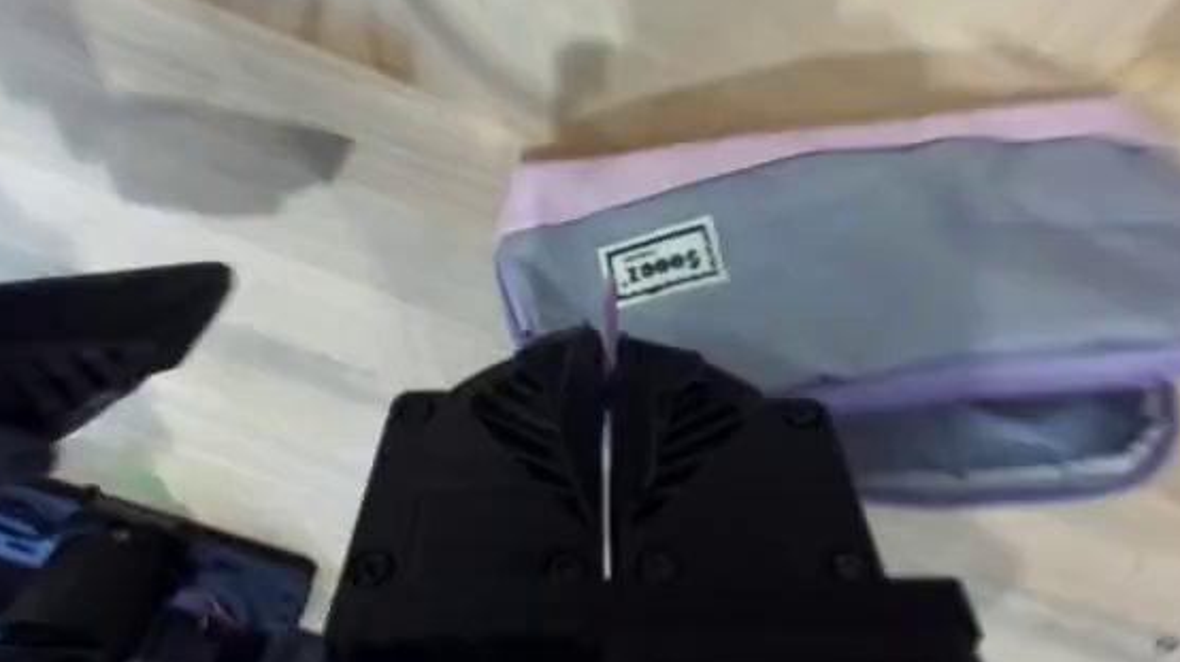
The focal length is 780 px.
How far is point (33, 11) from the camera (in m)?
0.264
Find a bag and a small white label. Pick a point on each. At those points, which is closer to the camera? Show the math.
Bag: at (965, 273), depth ≈ 21.2 cm
Small white label: at (663, 262), depth ≈ 24.1 cm
Comparison: 21.2 < 24.1
Answer: bag
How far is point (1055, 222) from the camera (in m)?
0.214
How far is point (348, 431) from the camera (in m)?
0.375
